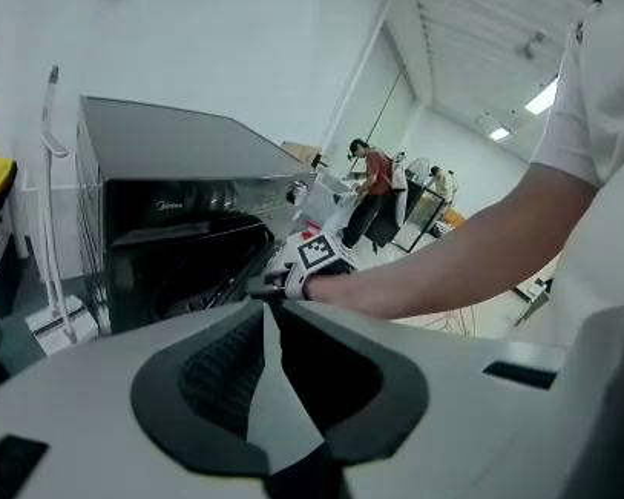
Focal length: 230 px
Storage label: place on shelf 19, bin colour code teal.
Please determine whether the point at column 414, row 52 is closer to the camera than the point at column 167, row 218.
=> No
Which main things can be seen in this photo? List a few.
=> dark Midea appliance, people, arm, gripper, ceiling lights
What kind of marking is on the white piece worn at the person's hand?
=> black and white square marker
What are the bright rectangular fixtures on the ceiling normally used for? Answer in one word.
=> lighting
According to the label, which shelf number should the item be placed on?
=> shelf 19
